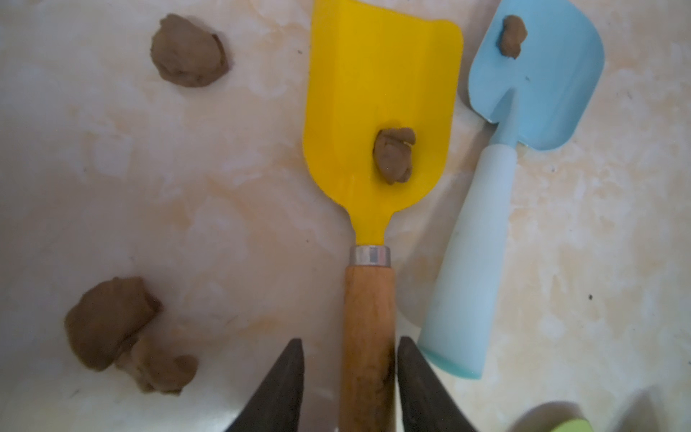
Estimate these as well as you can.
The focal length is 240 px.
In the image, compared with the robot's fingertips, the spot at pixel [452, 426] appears lower.
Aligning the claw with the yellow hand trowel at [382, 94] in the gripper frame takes 15 mm right and 83 mm up.
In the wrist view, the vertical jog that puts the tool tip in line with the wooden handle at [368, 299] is 18 mm up.
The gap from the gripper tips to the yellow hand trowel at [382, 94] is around 104 mm.
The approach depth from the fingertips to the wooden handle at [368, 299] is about 8 mm.
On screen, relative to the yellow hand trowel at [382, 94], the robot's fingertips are lower.
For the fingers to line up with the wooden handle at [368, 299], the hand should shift 7 mm right.
